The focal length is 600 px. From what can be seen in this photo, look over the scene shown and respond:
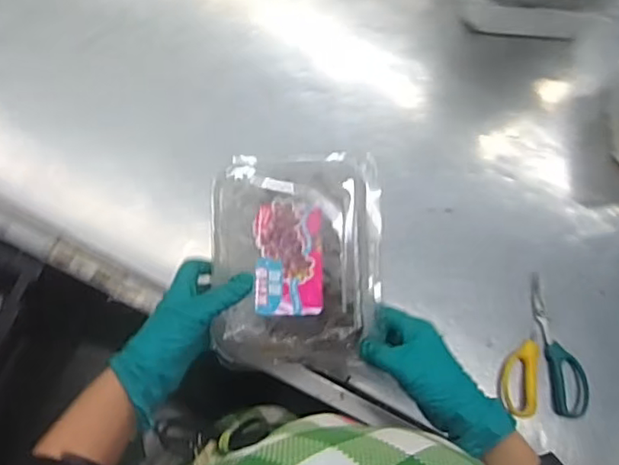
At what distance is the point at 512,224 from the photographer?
664mm

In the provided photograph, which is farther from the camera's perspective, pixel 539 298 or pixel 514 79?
pixel 514 79

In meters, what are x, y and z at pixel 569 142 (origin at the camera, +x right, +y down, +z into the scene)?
(0.316, -0.108, 0.722)

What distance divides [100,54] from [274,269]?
0.361 metres

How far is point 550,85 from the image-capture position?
0.738 m

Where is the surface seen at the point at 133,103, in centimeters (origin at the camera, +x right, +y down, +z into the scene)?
(-19.2, -14.0, 68.7)

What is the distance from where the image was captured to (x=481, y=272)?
65.5 centimetres

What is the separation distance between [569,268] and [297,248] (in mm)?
349

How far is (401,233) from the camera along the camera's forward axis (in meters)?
0.667

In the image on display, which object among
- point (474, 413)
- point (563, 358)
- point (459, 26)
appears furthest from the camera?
point (459, 26)

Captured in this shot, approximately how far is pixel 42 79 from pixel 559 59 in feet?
1.961

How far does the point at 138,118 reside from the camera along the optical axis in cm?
68.3

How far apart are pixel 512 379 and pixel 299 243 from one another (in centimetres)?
29.7

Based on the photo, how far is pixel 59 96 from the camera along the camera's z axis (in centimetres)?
68.4

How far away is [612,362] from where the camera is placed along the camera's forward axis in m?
0.646

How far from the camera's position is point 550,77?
29.05 inches

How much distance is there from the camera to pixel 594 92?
2.333 ft

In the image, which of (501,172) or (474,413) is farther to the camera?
(501,172)

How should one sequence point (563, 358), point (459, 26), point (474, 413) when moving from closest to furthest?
point (474, 413) < point (563, 358) < point (459, 26)

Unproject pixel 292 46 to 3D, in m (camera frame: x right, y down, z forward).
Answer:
(-0.017, -0.209, 0.700)

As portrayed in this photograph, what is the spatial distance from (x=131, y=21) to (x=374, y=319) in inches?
17.42

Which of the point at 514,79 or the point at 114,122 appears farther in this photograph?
the point at 514,79

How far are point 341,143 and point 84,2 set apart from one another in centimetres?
32.6
